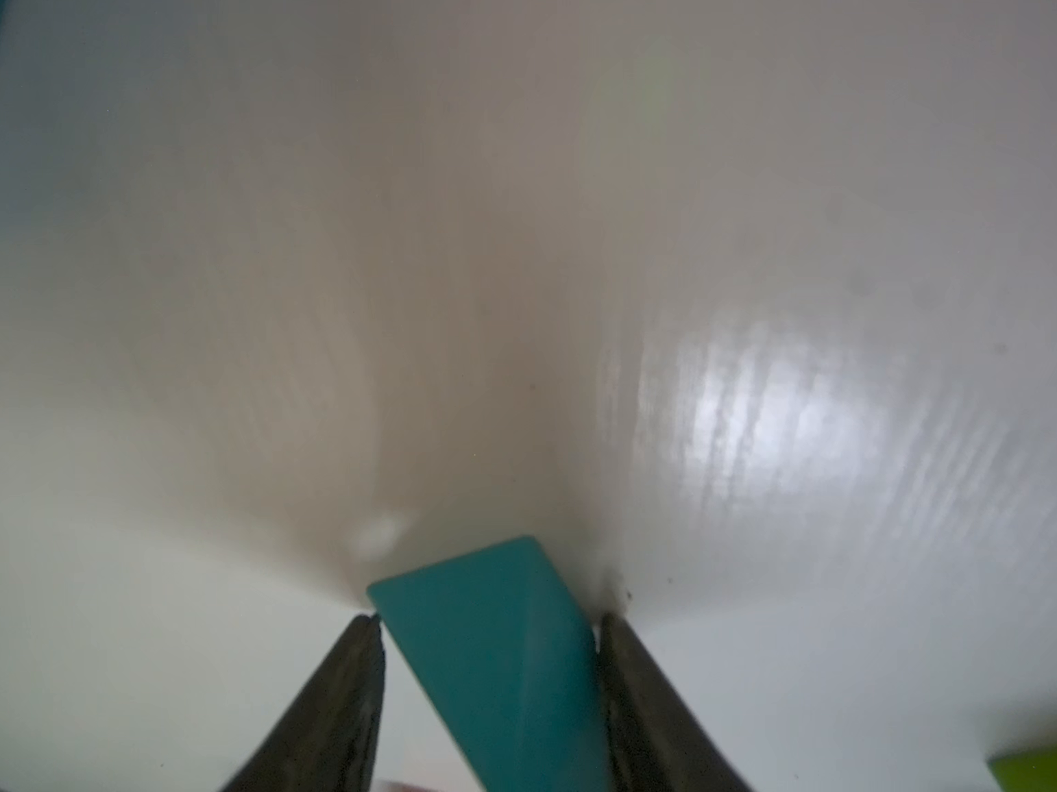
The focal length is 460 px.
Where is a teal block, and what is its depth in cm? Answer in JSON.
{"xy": [484, 619], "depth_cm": 8.1}
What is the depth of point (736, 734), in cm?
10.9
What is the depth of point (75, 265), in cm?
6.9
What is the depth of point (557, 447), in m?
0.07
